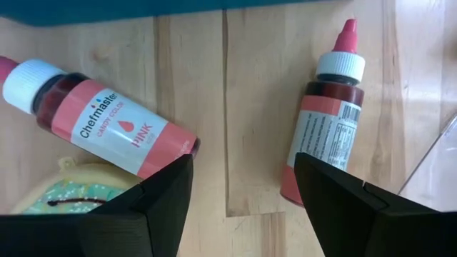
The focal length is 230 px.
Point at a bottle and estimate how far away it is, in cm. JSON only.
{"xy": [86, 113], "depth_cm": 10.9}
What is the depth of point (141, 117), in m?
0.12
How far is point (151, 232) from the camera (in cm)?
6.1
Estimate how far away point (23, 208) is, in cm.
11.6
